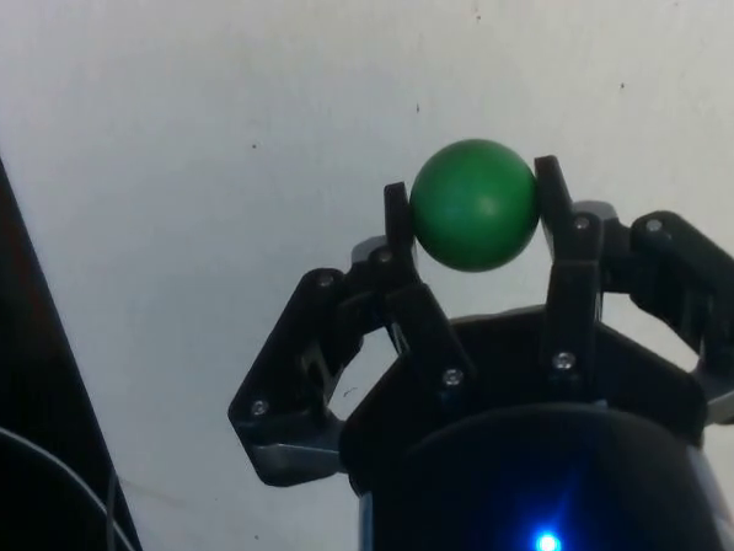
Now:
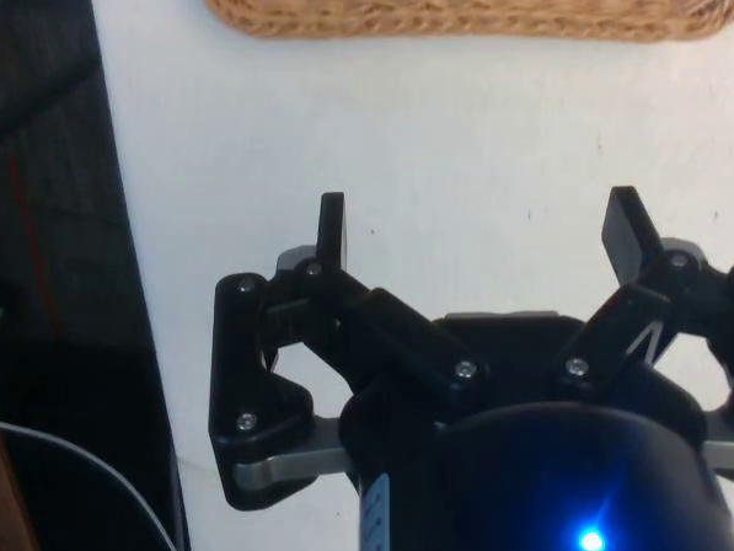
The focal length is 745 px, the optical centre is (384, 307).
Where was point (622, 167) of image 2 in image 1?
[507, 41]
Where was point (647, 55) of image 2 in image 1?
out of view
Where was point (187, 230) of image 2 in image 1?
[60, 164]
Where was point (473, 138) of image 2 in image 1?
[339, 23]
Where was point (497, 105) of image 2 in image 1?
out of view
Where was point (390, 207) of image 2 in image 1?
[266, 115]
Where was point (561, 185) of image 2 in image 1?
[444, 69]
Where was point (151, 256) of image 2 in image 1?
[29, 198]
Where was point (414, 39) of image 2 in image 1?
out of view
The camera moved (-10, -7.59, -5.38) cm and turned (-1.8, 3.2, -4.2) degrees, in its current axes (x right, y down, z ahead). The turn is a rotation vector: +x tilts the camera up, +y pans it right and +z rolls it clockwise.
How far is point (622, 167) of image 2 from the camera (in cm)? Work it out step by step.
In image 1: (507, 41)
Lens distortion: small
With the camera's turn undone = (507, 41) rotated by (1.8, -3.2, 4.2) degrees = (486, 25)
Parallax in y = 25 - 167 = -142 px
Pixels from centre = 25 - 307 = -282 px
Depth = (focal length * move down - pixels from centre * move ahead) / parallax = (745 * (-7.59) - (-282) * (-5.38)) / (-142) = (-5654.55 - 1517.16) / (-142) = -7171.71 / (-142) = 50.5 cm
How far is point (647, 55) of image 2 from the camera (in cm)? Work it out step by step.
In image 1: out of view, so can't triangulate
Depth ~ 46.5 cm
